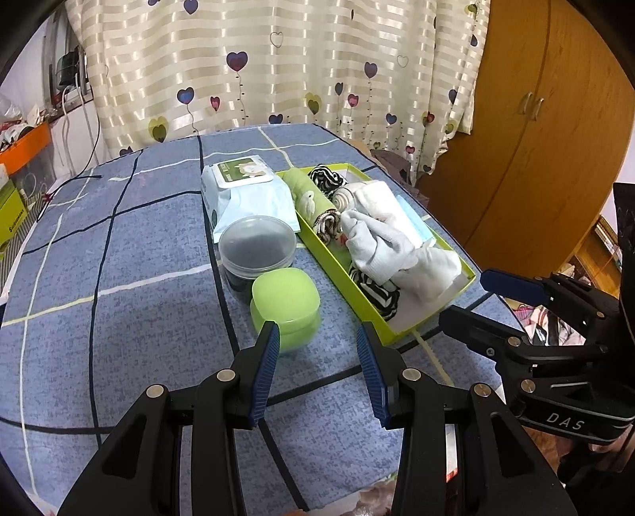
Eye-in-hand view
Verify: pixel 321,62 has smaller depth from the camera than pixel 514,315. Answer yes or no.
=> No.
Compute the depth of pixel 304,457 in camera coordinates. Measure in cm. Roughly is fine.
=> Maybe 14 cm.
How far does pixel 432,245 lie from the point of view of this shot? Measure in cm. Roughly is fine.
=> Around 27 cm.
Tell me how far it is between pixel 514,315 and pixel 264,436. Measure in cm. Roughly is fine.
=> roughly 34 cm
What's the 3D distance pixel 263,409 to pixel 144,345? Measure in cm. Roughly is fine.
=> My estimate is 18 cm.
